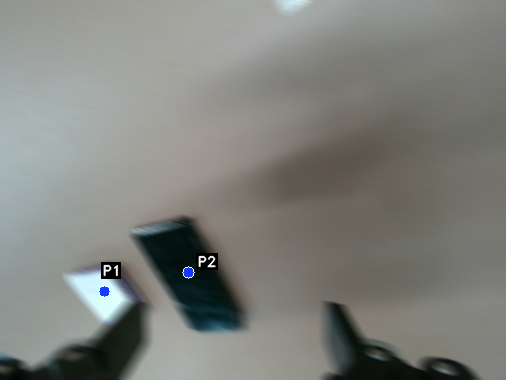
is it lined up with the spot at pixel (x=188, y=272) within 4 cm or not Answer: no
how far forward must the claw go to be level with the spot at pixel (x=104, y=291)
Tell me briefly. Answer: Something like 21.1 cm.
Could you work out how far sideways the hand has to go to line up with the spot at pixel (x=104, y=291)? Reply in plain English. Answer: 18.0 cm left to line up with the spot at pixel (x=104, y=291).
